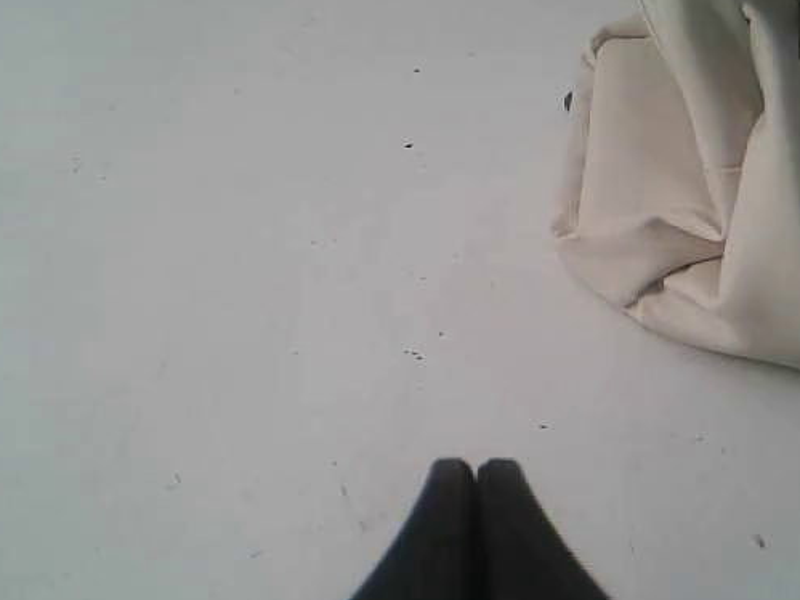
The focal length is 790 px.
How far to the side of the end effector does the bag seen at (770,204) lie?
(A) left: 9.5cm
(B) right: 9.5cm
B
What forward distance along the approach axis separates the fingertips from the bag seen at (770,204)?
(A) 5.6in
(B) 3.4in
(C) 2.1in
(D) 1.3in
A
